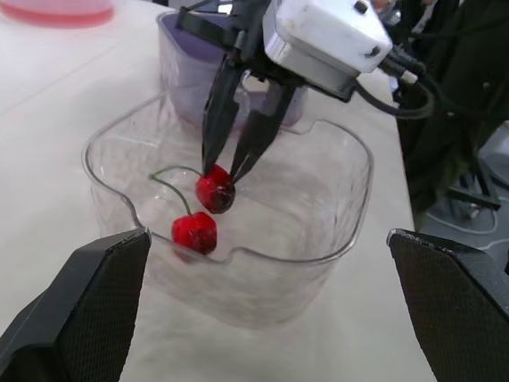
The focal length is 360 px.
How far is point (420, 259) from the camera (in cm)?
8.6
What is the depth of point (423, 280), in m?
0.09
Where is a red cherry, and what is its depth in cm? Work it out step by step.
Position in the image: (214, 187)
Endpoints: (202, 175), (231, 204)
Apparent size = √((231 − 202)² + (204 − 175)²) = 41 px
True size ≈ 3.1 cm
Depth = focal length × true size ÷ apparent size = 360 × 3.1 ÷ 41 = 27.2 cm
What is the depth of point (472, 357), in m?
0.07
